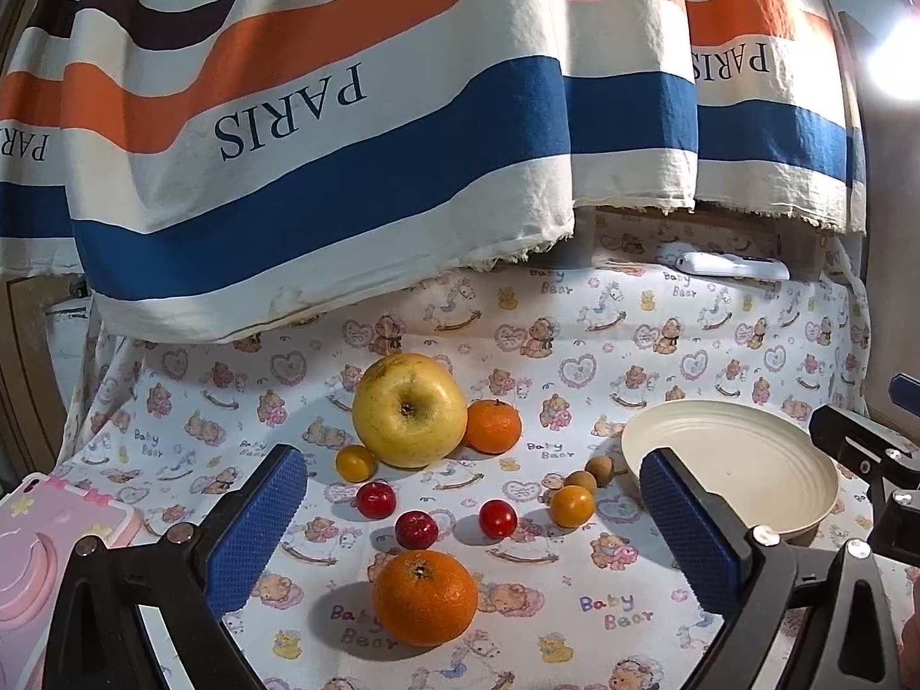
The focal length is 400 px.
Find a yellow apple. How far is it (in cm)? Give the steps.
Position in the image: (409, 405)
Endpoints: (374, 363), (441, 458)
Apparent size = √((441 − 374)² + (458 − 363)²) = 116 px
True size ≈ 8.4 cm
Depth = focal length × true size ÷ apparent size = 400 × 8.4 ÷ 116 = 29.0 cm
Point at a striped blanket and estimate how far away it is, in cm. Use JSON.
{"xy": [255, 116], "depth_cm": 23.3}
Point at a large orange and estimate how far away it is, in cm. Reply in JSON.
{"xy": [424, 594], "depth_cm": 14.3}
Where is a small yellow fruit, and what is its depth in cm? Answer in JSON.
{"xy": [355, 463], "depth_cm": 26.9}
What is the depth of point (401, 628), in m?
0.136
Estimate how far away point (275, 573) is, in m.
0.181
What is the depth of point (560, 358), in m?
0.349
